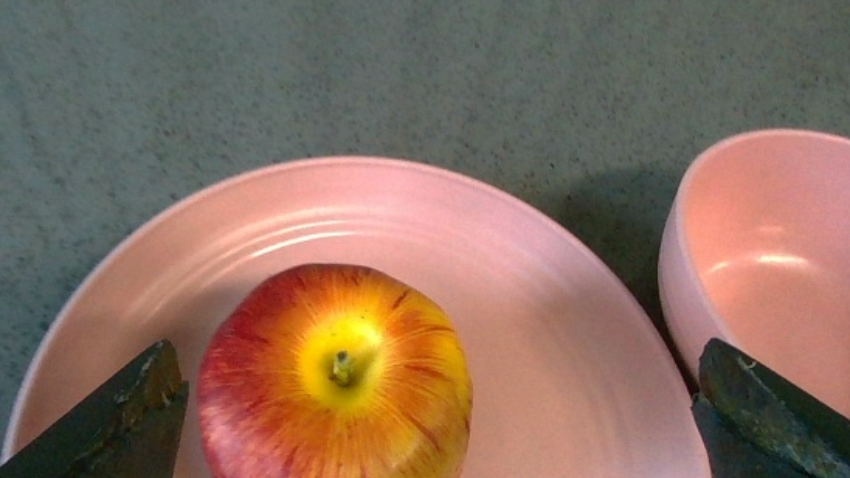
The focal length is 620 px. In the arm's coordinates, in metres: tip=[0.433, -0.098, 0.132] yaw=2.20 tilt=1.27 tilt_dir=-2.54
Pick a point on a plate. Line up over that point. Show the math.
Plate: at (560, 382)
Going straight down, the gripper lands at: (395, 444)
Error right in the picture ≈ 0.065 m
Error up in the picture ≈ 0.048 m
Picture right, in the arm's axes = (cos(yaw), sin(yaw)) = (cos(2.20), sin(2.20)) = (-0.589, 0.808)
Picture up, in the arm's axes = (-sin(yaw), cos(yaw)) = (-0.808, -0.589)
Move = error right × picture right + error up × picture up = 0.065 × (-0.589, 0.808) + 0.048 × (-0.808, -0.589) = (-0.077, 0.024) m
Goal = tip + move = (0.433, -0.098) + (-0.077, 0.024) = (0.356, -0.074) m
Distance to move = √((-0.077)² + 0.024²) = 0.081 m
Lined up before the move (within 0.02 m)? 0.081 ≥ 0.02, so no
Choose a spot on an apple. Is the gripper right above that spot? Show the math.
Apple: at (337, 412)
Going straight down, the gripper lands at: (395, 444)
Error right in the picture ≈ -0.013 m
Error up in the picture ≈ 0.007 m
Picture right, in the arm's axes = (cos(yaw), sin(yaw)) = (cos(2.20), sin(2.20)) = (-0.589, 0.808)
Picture up, in the arm's axes = (-sin(yaw), cos(yaw)) = (-0.808, -0.589)
Move = error right × picture right + error up × picture up = -0.013 × (-0.589, 0.808) + 0.007 × (-0.808, -0.589) = (0.002, -0.015) m
Goal = tip + move = (0.433, -0.098) + (0.002, -0.015) = (0.435, -0.113) m
Distance to move = √(0.002² + (-0.015)²) = 0.015 m
Lined up (within 0.02 m)? 0.015 < 0.02, so yes
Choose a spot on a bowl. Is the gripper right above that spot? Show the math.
Bowl: at (771, 272)
Going straight down, the gripper lands at: (395, 444)
Error right in the picture ≈ 0.168 m
Error up in the picture ≈ 0.104 m
Picture right, in the arm's axes = (cos(yaw), sin(yaw)) = (cos(2.20), sin(2.20)) = (-0.589, 0.808)
Picture up, in the arm's axes = (-sin(yaw), cos(yaw)) = (-0.808, -0.589)
Move = error right × picture right + error up × picture up = 0.168 × (-0.589, 0.808) + 0.104 × (-0.808, -0.589) = (-0.183, 0.074) m
Goal = tip + move = (0.433, -0.098) + (-0.183, 0.074) = (0.250, -0.024) m
Distance to move = √((-0.183)² + 0.074²) = 0.197 m
Lined up (within 0.02 m)? 0.197 ≥ 0.02, so no
